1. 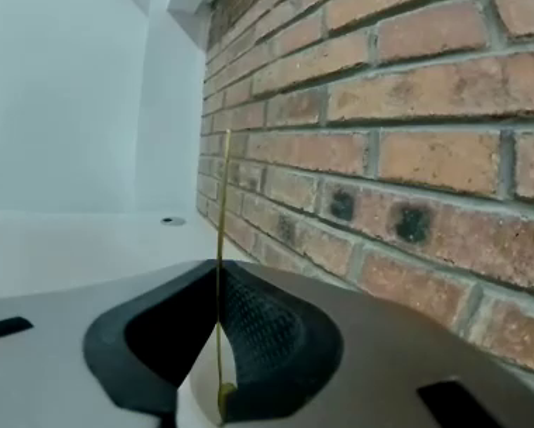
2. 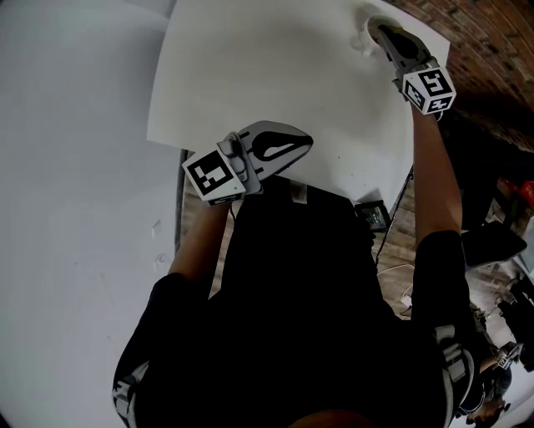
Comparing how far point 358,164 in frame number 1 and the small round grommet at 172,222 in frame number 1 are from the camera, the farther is the small round grommet at 172,222 in frame number 1.
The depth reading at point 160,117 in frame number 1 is 21.1 inches.
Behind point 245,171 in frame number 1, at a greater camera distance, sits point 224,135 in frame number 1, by 2.6 inches.
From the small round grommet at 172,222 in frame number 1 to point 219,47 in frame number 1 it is 19.9 inches.
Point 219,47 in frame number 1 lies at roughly 18.0 inches from the camera.
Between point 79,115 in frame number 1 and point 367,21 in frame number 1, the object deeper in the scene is point 79,115 in frame number 1.
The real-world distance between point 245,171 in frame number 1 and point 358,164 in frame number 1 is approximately 9.2 inches.
